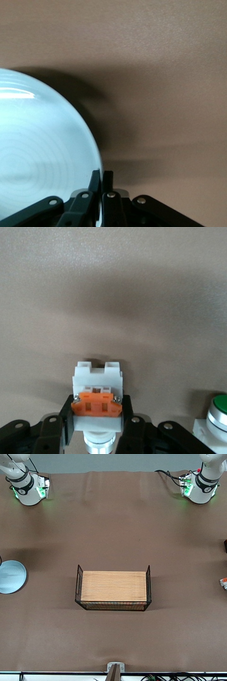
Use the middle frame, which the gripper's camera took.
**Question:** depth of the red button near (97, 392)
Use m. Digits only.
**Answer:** 0.141

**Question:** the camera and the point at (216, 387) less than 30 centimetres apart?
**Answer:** yes

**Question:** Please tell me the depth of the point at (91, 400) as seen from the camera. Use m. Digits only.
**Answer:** 0.133

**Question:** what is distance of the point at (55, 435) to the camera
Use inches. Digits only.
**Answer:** 3.7

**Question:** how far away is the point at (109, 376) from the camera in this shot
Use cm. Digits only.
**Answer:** 14.0

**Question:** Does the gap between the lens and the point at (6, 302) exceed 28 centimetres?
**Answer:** no

